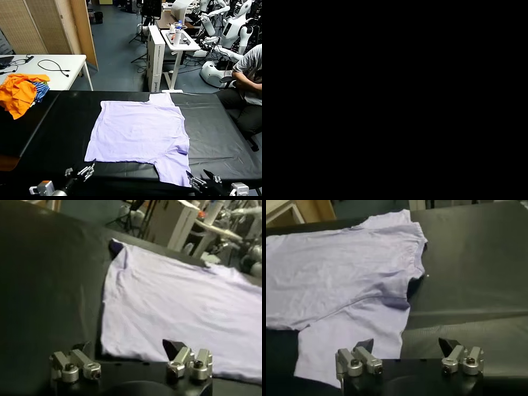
(1) Tell me the distance between the camera and the T-shirt located at (x=197, y=308). (Unit: m) Just the number.
Solution: 0.399
(2) Tell me the distance between the camera and pixel (x=80, y=215). (Unit: m) Just the number.
Solution: 3.450
(3) Tell me the distance between the camera and pixel (x=176, y=303). (Unit: m) Just the number.
Solution: 0.391
(4) Tell me the distance between the camera and pixel (x=62, y=303). (Unit: m) Just the number.
Solution: 0.296
(5) Tell me the distance between the camera and pixel (x=4, y=256). (Unit: m) Just the number.
Solution: 0.350
(6) Tell me the distance between the camera and pixel (x=134, y=305). (Unit: m) Just the number.
Solution: 0.344
(7) What depth would a depth sensor at the camera report for pixel (x=222, y=376) in m? Just the number.
Solution: 0.278
(8) What distance separates pixel (x=109, y=310) from the camera in m? Just the number.
Solution: 0.315
